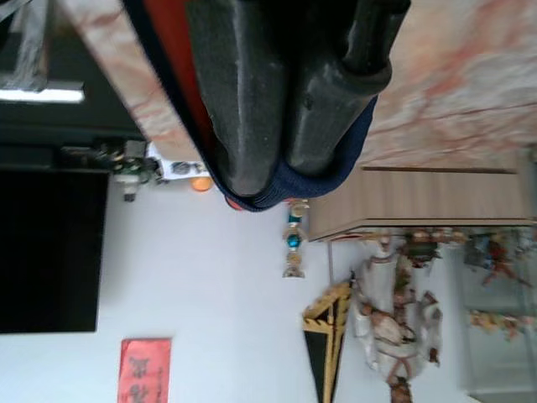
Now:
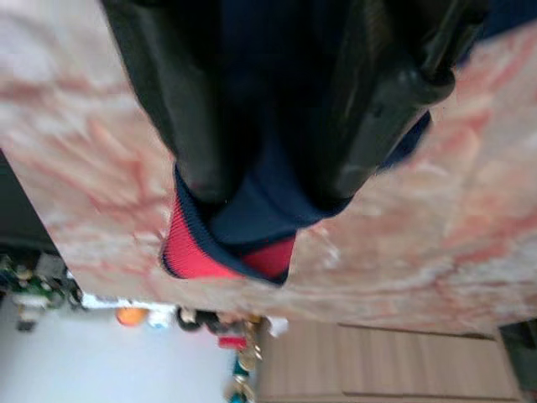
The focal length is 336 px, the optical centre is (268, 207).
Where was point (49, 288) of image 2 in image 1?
[137, 168]
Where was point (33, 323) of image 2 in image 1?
[133, 195]
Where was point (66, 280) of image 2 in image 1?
[148, 160]
